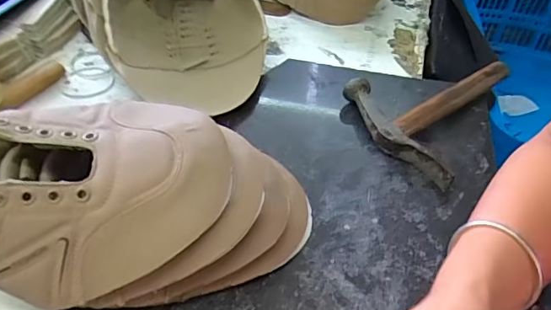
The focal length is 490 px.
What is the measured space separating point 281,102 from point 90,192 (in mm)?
242

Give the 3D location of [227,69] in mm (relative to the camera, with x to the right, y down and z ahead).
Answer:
(-52, -95, 546)

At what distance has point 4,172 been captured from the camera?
37.8 cm

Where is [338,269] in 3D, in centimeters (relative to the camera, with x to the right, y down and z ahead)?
(5.2, 9.3, 40.3)

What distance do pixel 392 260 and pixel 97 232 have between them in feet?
0.74

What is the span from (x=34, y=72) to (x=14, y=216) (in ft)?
0.90

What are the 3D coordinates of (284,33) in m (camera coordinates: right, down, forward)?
(0.012, -0.159, 0.634)

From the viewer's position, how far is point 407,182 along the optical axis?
0.46 m

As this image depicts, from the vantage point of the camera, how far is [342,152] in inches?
18.99

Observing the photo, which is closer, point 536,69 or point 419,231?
point 419,231

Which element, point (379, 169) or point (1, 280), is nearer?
point (1, 280)

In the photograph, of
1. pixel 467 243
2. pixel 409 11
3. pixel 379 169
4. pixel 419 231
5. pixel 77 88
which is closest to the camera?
pixel 467 243

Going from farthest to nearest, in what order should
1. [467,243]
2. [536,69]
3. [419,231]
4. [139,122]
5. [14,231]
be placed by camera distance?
[536,69]
[419,231]
[139,122]
[14,231]
[467,243]

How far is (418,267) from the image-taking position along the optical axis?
0.40 meters

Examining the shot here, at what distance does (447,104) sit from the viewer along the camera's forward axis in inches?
19.62

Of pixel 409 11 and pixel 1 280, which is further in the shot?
pixel 409 11

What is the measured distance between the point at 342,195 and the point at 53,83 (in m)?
0.34

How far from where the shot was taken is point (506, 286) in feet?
0.85

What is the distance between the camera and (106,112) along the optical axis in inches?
15.14

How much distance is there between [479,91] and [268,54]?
0.26 metres

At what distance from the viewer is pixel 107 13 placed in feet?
1.70

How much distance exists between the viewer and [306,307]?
1.257 ft

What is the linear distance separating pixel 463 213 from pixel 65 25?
0.49 meters
